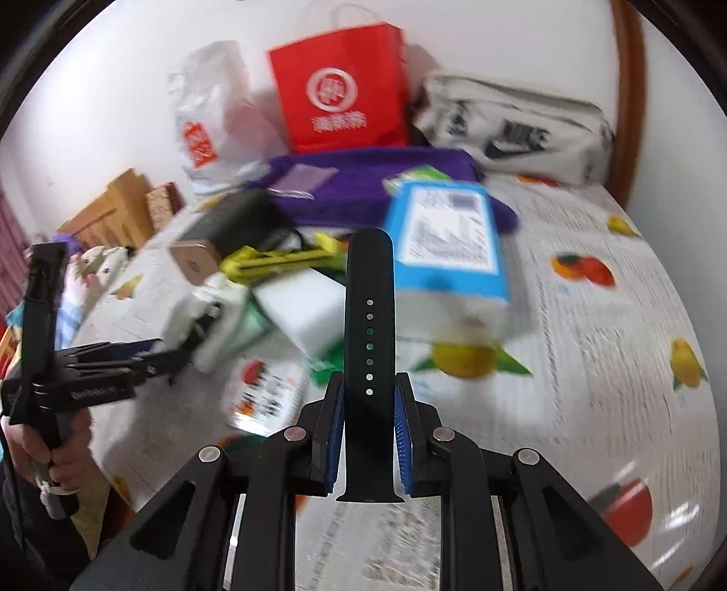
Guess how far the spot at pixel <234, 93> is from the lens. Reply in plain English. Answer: 359 millimeters or so.
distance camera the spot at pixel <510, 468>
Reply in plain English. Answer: Close to 63 millimeters.
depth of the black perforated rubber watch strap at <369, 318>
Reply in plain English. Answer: I'd say 117 millimeters.
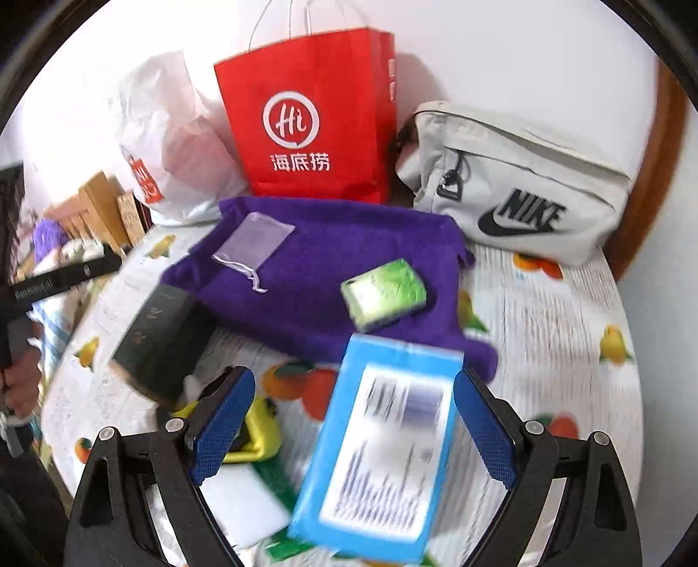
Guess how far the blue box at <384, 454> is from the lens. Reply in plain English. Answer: 149 millimeters or so.
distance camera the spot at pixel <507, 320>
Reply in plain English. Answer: Close to 267 millimeters.
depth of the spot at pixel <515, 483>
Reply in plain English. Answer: I'd say 49 millimeters.
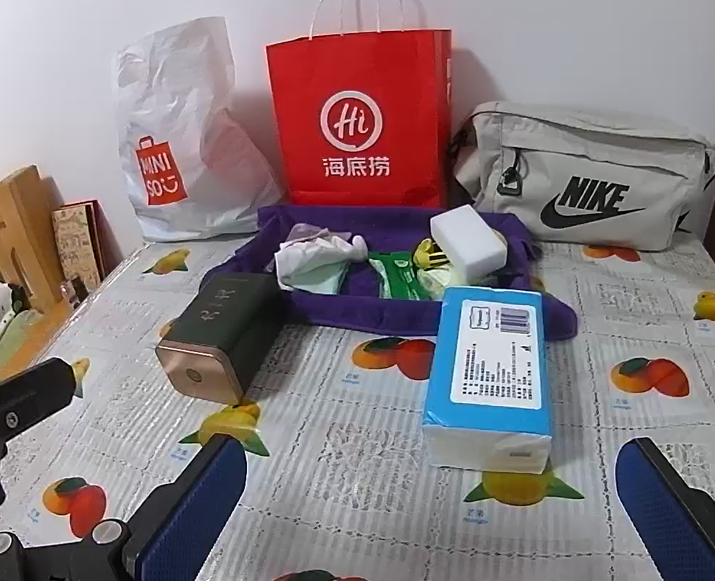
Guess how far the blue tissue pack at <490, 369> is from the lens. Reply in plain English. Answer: 310 millimeters or so.
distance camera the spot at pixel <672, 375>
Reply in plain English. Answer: Close to 340 millimeters.
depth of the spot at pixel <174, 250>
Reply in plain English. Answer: I'd say 658 millimeters.
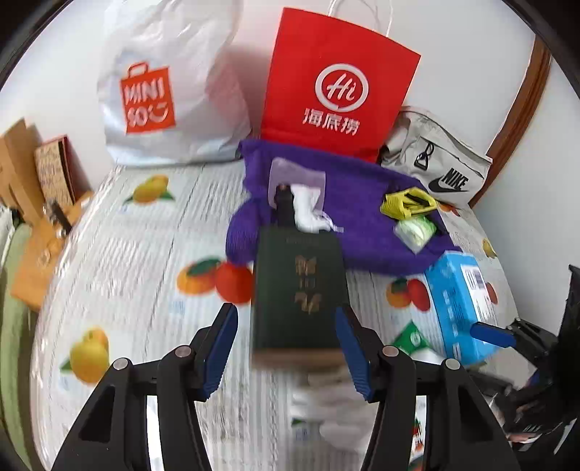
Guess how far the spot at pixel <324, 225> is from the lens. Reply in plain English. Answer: 273 millimeters or so.
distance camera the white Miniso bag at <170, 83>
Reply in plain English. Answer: Close to 180 millimeters.
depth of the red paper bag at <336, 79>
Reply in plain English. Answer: I'd say 258 millimeters.
